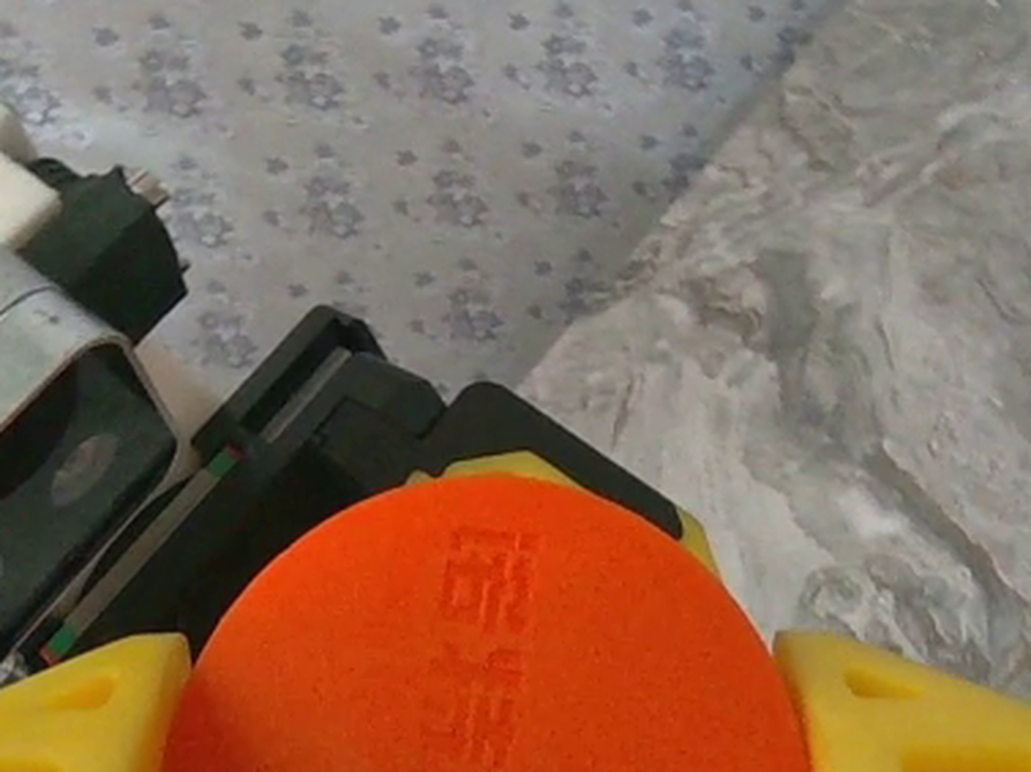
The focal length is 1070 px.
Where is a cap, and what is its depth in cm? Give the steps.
Pixel: (492, 726)
Edges: (178, 710), (795, 710)
Size in pixels = 795 - 178 = 617 px
Actual size ~ 4.7 cm
Depth = focal length * actual size / size in pixels = 1070 * 4.7 / 617 = 8.2 cm
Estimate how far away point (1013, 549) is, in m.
0.381
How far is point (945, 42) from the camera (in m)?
0.582
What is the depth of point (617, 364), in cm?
64.3
